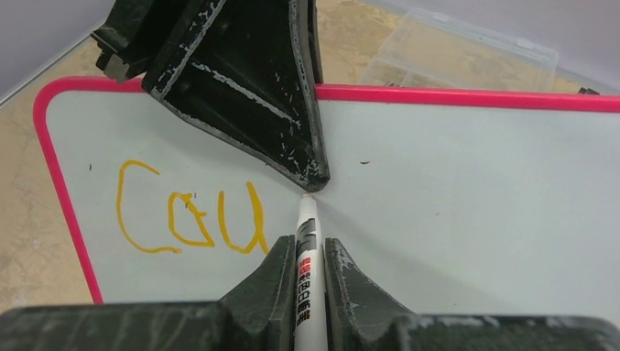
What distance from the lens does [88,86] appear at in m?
0.19

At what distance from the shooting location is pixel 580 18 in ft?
1.50

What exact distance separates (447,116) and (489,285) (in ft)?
0.31

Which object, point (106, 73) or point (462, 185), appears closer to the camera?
point (106, 73)

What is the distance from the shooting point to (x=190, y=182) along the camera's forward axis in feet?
0.67

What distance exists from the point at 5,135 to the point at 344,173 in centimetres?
49.6

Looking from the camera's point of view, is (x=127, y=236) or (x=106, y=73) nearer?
(x=106, y=73)

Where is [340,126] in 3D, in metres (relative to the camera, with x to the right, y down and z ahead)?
(0.013, -0.022, 0.177)

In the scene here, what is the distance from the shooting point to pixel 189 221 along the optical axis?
8.43 inches

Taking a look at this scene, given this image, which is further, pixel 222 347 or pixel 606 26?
pixel 606 26

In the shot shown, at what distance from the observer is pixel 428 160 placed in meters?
0.18

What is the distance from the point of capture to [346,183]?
189 millimetres

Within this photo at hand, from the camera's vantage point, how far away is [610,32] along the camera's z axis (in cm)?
44.7

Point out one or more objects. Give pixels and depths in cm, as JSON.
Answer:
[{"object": "marker", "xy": [305, 230], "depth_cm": 14.7}, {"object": "whiteboard", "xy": [518, 202], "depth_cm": 18.3}]

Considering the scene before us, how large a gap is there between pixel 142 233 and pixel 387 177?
0.449 feet

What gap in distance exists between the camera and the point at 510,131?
16.9 cm

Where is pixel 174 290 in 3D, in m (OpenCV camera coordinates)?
(-0.080, 0.068, 0.235)

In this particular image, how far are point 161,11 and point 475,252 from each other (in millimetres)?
175
